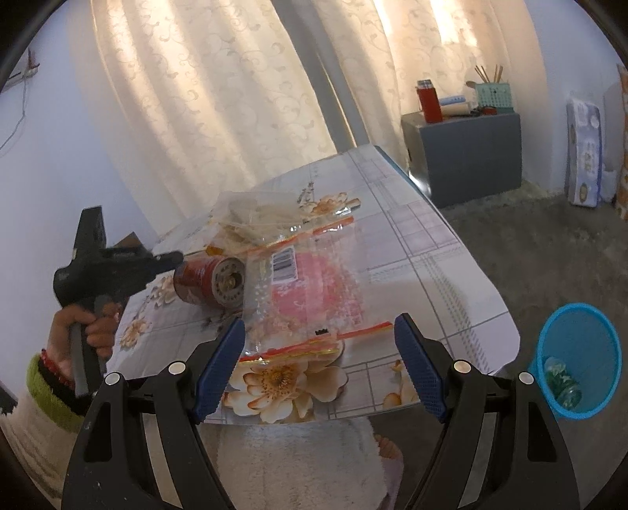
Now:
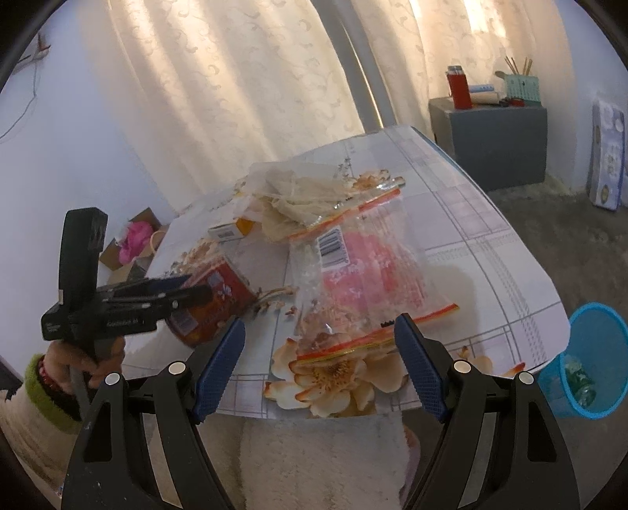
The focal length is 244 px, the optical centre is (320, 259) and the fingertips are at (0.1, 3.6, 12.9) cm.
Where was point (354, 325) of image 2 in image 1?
[294, 333]
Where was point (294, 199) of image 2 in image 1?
[254, 225]
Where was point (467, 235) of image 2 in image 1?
[412, 252]
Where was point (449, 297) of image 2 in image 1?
[386, 313]
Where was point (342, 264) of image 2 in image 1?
[291, 279]
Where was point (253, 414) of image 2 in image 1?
[215, 421]
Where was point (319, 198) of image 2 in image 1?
[277, 223]
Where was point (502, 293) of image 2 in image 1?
[441, 307]
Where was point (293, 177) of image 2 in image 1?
[254, 206]
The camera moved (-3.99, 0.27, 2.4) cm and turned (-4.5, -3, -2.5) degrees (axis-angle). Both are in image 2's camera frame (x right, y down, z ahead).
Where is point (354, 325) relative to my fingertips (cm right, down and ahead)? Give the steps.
Match in image 1: (294, 333)
Lens distortion: small
Without the rotation = (294, 333) rotated by (4.5, 3, 2.5) degrees = (305, 311)
Parallax in x = 305 − 354 = -49 px
Pixels from centre = 305 − 320 = -15 px
Depth = (focal length × move right − pixels from centre × move ahead) ÷ parallax = (244 × (-3.99) − (-15) × 2.4) ÷ (-49) = (-973.56 − (-36)) ÷ (-49) = -937.56 ÷ (-49) = 19.1 cm
Right of the camera ≈ 2.8 cm
Down from the camera ≈ 5.3 cm
From the fingertips = (right, down, depth) − fingertips = (2.8, 5.3, 19.1) − (0.1, 3.6, 12.9) = (2.7, 1.7, 6.2) cm
Would the fingertips close on that exact spot? no
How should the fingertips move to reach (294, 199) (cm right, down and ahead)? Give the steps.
Match in image 1: (254, 225)
Lens distortion: too large to triangulate
Depth by eye ≈ 28.9 cm
Right of the camera ≈ -3.2 cm
Down from the camera ≈ -7.3 cm
From the fingertips = (right, down, depth) − fingertips = (-3.2, -7.3, 28.9) − (0.1, 3.6, 12.9) = (-3.3, -10.9, 16.0) cm
Would the fingertips close on that exact spot? no
